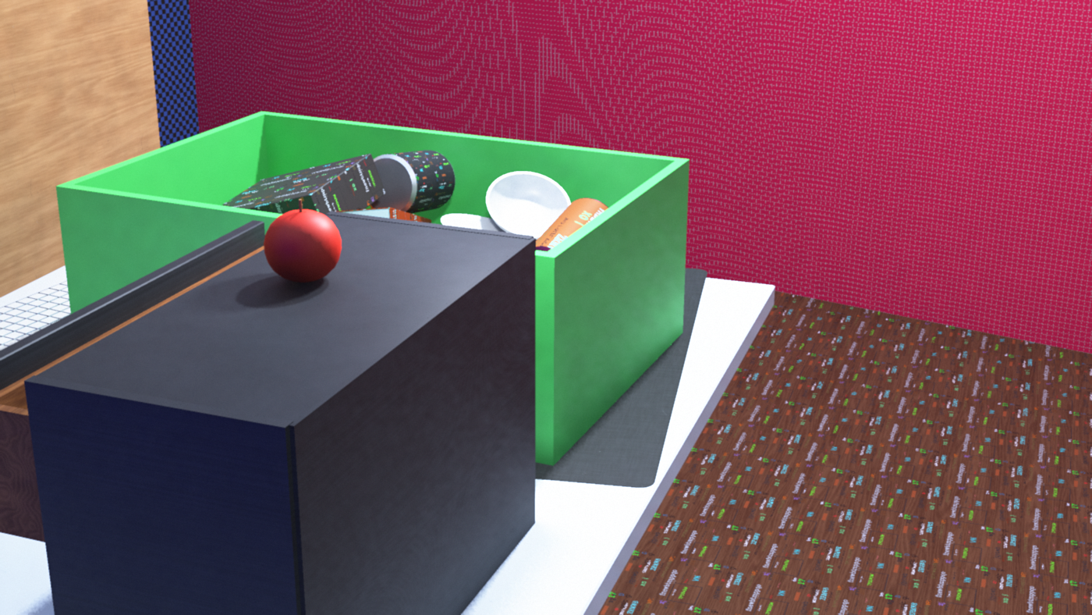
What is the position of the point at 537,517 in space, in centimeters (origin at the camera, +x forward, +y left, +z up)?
(139.2, 0.8, -19.6)

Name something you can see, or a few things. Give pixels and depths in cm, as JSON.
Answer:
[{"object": "bowl", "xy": [526, 203], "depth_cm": 177.2}]

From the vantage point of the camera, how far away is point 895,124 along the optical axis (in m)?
4.06

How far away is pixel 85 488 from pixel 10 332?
2.804 ft

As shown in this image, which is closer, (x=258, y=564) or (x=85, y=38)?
(x=258, y=564)

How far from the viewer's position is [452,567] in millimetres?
1202

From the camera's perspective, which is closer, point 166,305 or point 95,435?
point 95,435

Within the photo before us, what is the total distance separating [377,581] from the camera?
107.1 cm

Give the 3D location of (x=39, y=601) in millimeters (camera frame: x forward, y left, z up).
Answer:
(1252, 427, -247)

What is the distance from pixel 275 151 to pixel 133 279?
0.40 m

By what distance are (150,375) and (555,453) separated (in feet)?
1.88

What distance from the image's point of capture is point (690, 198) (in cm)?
446.9

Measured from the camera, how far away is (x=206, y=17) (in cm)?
531.5

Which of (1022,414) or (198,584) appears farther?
(1022,414)

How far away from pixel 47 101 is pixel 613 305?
2.902 ft

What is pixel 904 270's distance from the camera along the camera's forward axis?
4.17m

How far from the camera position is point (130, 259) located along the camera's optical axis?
163.0cm

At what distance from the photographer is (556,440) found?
4.886ft
